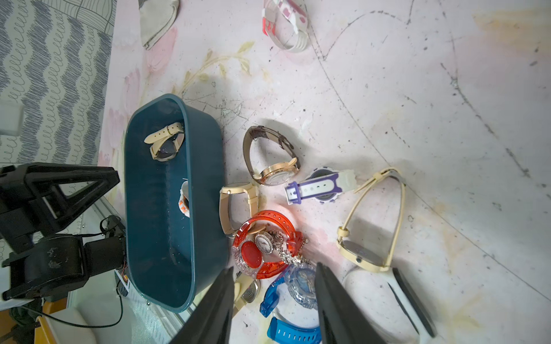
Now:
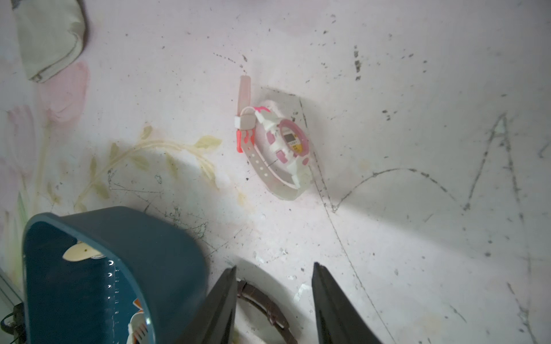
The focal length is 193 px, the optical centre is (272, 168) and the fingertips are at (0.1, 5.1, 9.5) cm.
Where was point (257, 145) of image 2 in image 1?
[276, 36]
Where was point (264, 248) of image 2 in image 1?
[279, 105]
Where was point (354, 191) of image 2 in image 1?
[337, 41]
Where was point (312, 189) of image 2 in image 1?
[310, 50]
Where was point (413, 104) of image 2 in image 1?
out of view
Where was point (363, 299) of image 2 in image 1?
[345, 116]
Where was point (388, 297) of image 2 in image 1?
[362, 107]
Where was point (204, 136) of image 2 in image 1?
[244, 43]
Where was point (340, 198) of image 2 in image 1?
[328, 49]
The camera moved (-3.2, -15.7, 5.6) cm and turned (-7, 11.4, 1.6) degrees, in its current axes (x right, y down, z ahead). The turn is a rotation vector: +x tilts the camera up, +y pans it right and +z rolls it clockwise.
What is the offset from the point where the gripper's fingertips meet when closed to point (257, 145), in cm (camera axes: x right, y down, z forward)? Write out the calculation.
Match in image 1: (276, 36)
Lens distortion: small, but non-square pixels can throw off triangulation
Depth by eye ≈ 15.1 cm
Right of the camera ≈ -1.2 cm
Down from the camera ≈ -1.6 cm
From the fingertips = (right, down, depth) - fingertips = (-1.2, -1.6, 15.1) - (0.1, 5.1, 9.5) = (-1.3, -6.7, 5.6) cm
If I closed now, would that point be between the fingertips? no
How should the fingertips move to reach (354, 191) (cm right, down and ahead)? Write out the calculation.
Match in image 1: (337, 41)
Lens distortion: small, but non-square pixels can throw off triangulation
Depth by eye ≈ 12.9 cm
Right of the camera = (x - centre x) · depth / focal length = (354 - 272) · 12.9 / 193 = 5.5 cm
Down from the camera = (y - centre y) · depth / focal length = (191 - 168) · 12.9 / 193 = 1.5 cm
From the fingertips = (right, down, depth) - fingertips = (5.5, 1.5, 12.9) - (0.1, 5.1, 9.5) = (5.4, -3.6, 3.4) cm
If I closed now, would that point be between the fingertips? no
